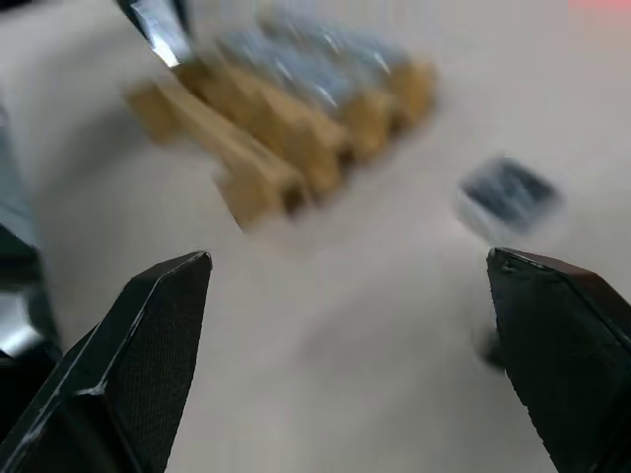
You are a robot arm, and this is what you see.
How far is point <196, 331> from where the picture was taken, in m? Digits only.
0.090
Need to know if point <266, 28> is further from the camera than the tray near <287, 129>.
Yep.
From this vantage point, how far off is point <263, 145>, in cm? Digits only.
27.9
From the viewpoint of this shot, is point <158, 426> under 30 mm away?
Nope.
